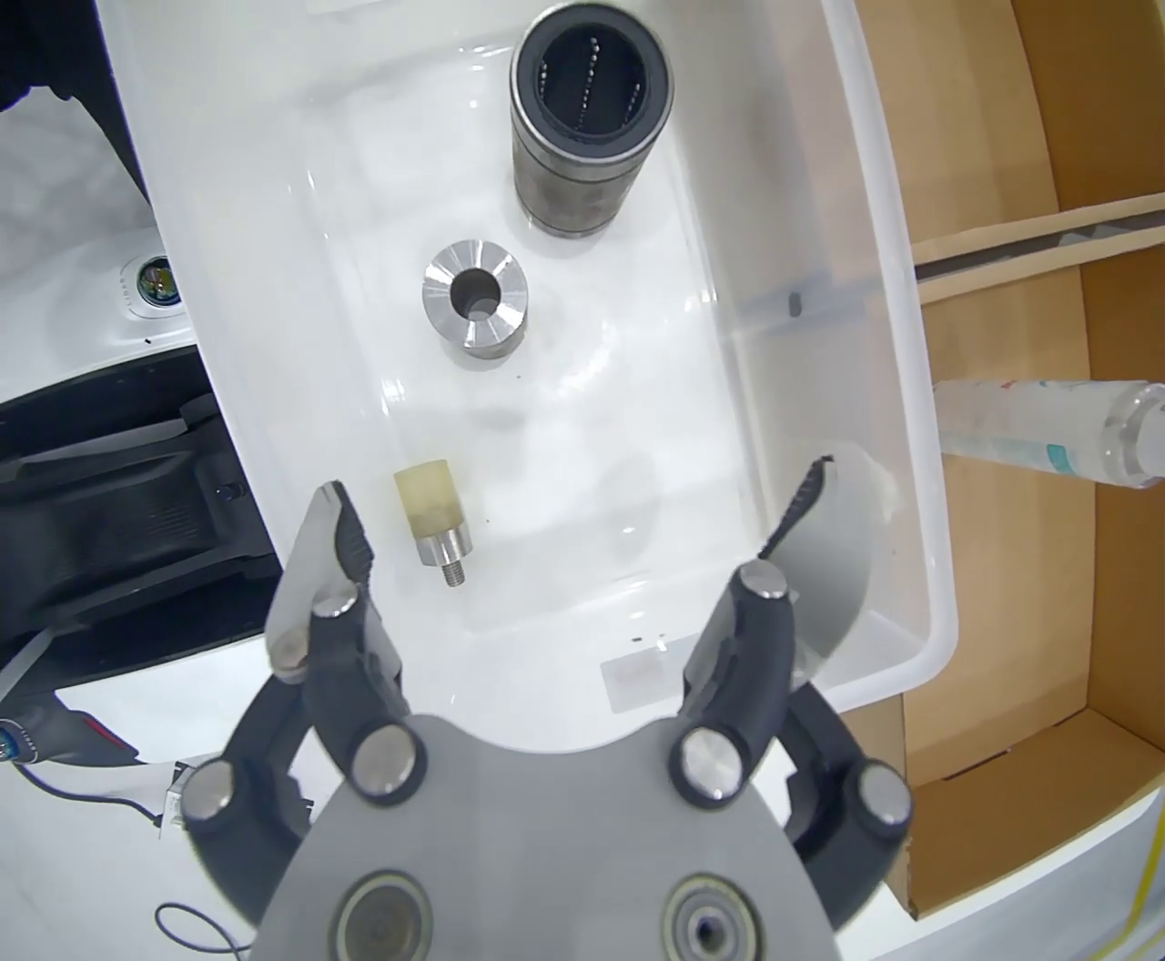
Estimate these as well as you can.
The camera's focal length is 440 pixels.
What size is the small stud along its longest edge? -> 6.4 cm
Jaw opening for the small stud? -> 2.6 cm
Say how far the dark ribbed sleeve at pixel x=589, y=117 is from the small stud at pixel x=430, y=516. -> 18.2 cm
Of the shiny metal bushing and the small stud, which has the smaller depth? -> the shiny metal bushing
